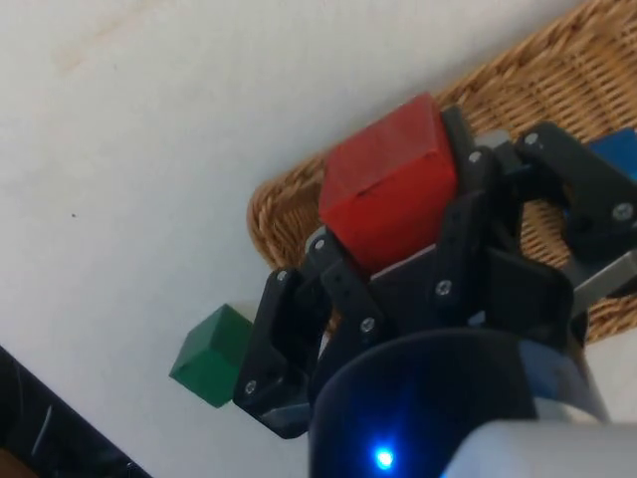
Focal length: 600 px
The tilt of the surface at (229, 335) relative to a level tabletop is 90°.
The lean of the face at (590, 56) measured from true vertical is 87°.
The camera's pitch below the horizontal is 55°.
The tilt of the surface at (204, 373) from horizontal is 2°.
